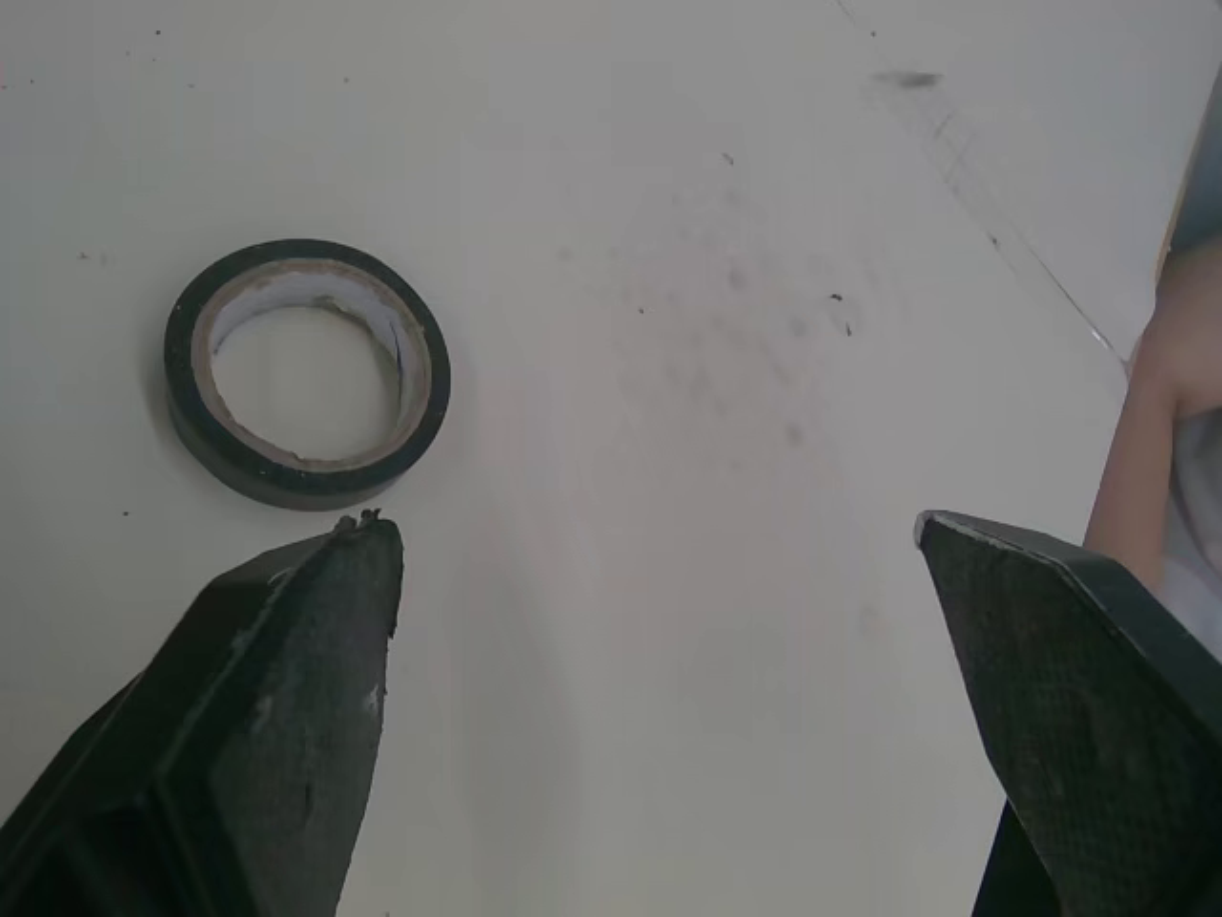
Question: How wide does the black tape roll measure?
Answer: 2.0 inches

